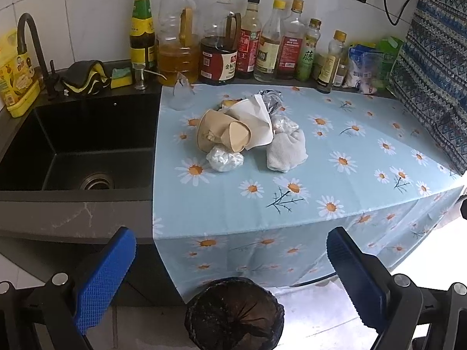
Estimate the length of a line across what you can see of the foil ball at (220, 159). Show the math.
Actual span ≈ 5.8 cm
Opposite edges: (206, 155), (239, 165)
Apparent span = √((239 - 206)² + (165 - 155)²) = 34 px
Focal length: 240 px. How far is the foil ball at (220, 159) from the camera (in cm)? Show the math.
Depth = focal length × actual span / apparent span = 240 × 5.8 / 34 = 40.9 cm
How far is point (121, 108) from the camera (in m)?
0.58
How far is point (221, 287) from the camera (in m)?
0.59
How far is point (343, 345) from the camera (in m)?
0.86
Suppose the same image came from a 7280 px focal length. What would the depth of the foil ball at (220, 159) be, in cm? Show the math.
Depth = focal length × actual span / apparent span = 7280 × 5.8 / 34 = 1241.9 cm
